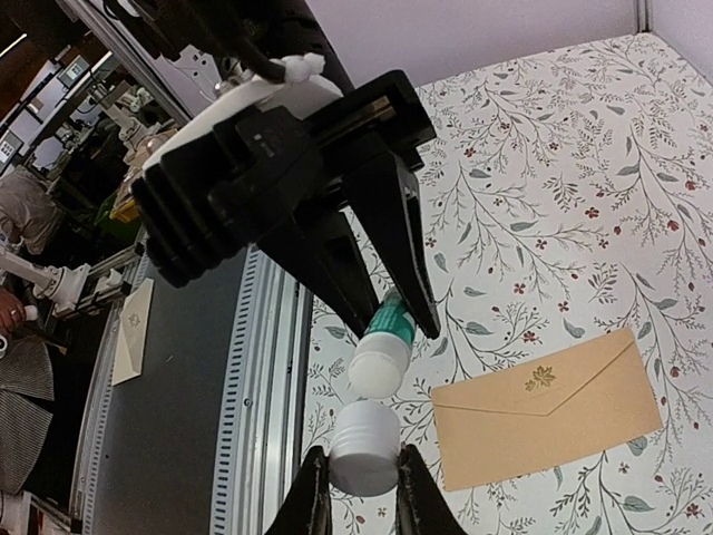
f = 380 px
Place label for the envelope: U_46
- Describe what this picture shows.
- A wrist camera view shows black gripper fingers holding a small green and white cylinder near a white cap held by another black gripper, above a table with a floral covering and an envelope, with a cluttered workspace on the left.
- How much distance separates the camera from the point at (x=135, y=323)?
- 65.5 cm
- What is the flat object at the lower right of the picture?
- A tan envelope
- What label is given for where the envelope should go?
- U_46
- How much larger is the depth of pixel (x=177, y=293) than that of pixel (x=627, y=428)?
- 40.4 cm
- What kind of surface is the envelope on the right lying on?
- A white surface with a floral pattern
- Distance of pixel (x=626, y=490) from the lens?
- 23.9 cm
